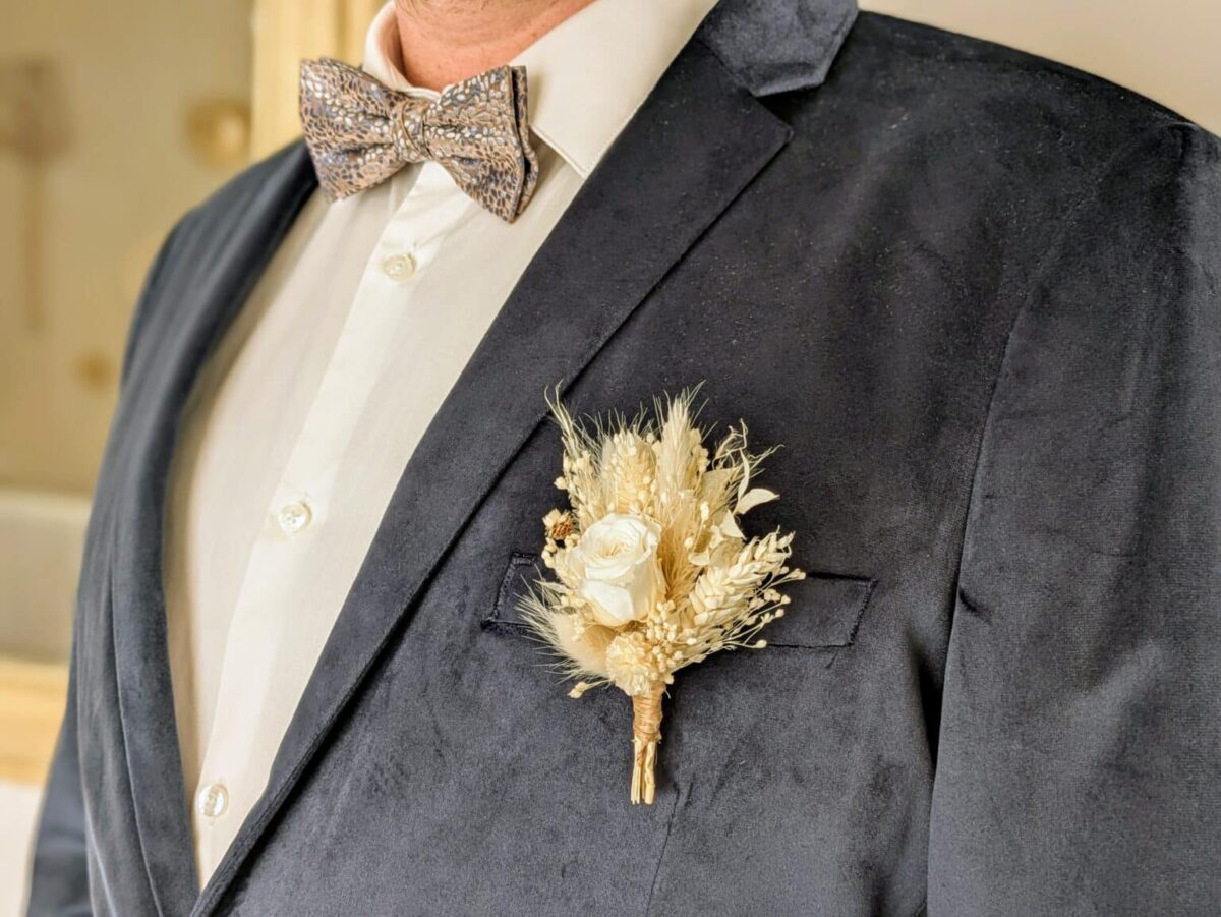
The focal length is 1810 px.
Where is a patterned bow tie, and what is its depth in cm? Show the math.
Position in the image: (420, 132)
Endpoints: (303, 115), (532, 149)
Span in the image = √((532 − 303)² + (149 − 115)²) = 232 px
Physical span ≈ 8.9 cm
Distance = focal length × physical span ÷ span in the image = 1810 × 8.9 ÷ 232 = 69.4 cm
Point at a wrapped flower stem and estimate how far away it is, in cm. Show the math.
Position in the image: (645, 744)
Endpoints: (641, 801), (651, 688)
Span in the image = √((651 − 641)² + (801 − 688)²) = 113 px
Physical span ≈ 3.6 cm
Distance = focal length × physical span ÷ span in the image = 1810 × 3.6 ÷ 113 = 57.7 cm
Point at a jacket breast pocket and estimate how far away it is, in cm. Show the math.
Position in the image: (798, 627)
Endpoints: (497, 597), (863, 616)
Span in the image = √((863 − 497)² + (616 − 597)²) = 366 px
Physical span ≈ 11.8 cm
Distance = focal length × physical span ÷ span in the image = 1810 × 11.8 ÷ 366 = 58.4 cm
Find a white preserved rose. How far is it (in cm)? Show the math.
Position in the image: (619, 568)
Endpoints: (618, 627), (621, 513)
Span in the image = √((621 − 618)² + (627 − 513)²) = 114 px
Physical span ≈ 3.4 cm
Distance = focal length × physical span ÷ span in the image = 1810 × 3.4 ÷ 114 = 54.0 cm
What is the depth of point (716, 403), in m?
0.606
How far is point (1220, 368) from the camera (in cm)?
56.5
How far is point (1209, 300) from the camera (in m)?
0.572
